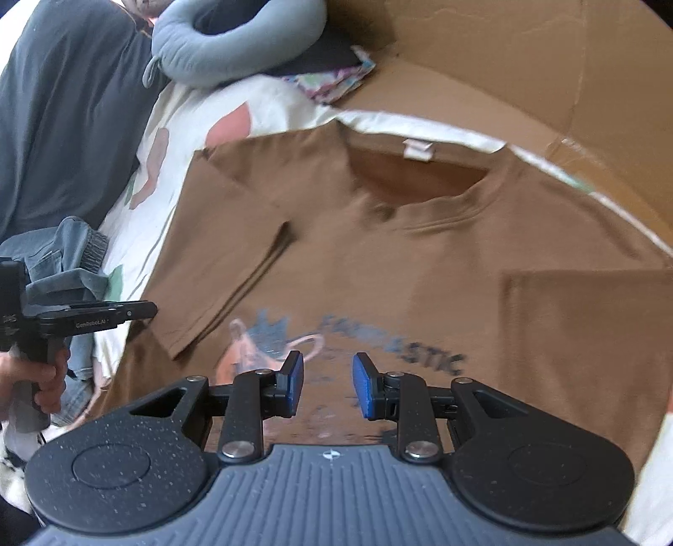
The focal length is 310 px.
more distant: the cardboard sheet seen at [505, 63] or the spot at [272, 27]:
the spot at [272, 27]
